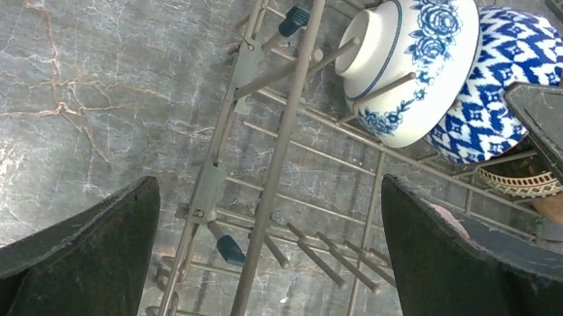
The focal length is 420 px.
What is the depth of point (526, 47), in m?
0.25
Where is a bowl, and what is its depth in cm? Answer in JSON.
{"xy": [417, 34], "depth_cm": 25.6}
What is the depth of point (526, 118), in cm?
24.5
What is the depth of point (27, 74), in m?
0.26
